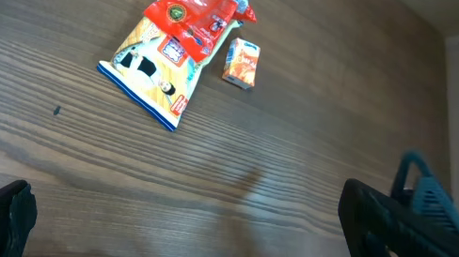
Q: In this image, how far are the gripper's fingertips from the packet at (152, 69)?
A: 32.7 cm.
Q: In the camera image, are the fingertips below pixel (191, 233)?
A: No.
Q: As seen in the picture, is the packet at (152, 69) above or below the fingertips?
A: Above.
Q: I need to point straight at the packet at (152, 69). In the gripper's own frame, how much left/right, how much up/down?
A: Left 4.7 cm, down 8.7 cm.
